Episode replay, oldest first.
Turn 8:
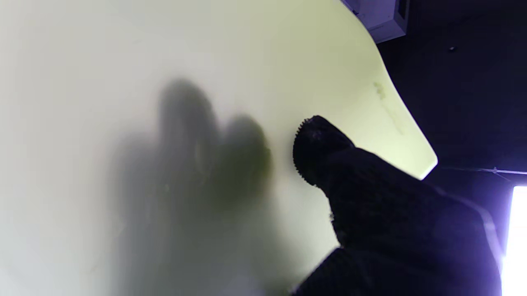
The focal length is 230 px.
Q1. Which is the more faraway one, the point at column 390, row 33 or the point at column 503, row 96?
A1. point at column 390, row 33

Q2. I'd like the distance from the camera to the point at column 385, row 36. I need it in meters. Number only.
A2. 2.13

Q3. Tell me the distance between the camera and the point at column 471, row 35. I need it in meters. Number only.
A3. 1.75

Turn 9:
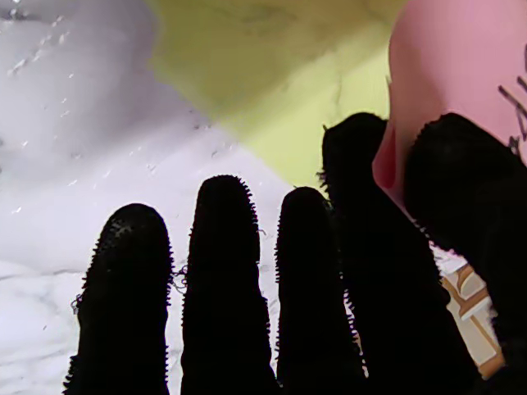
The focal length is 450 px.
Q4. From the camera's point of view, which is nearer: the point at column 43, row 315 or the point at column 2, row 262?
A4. point at column 2, row 262

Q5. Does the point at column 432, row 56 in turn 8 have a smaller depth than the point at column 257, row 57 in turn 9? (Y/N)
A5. N

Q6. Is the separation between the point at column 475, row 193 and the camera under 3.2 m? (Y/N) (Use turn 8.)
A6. Y

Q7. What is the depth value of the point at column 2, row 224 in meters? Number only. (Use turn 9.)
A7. 0.18

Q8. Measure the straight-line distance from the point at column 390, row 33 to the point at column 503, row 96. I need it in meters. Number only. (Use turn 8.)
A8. 1.01

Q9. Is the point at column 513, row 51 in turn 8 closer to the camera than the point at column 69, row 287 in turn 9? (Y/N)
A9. N

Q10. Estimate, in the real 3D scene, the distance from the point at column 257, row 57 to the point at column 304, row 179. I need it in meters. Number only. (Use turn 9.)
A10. 0.08

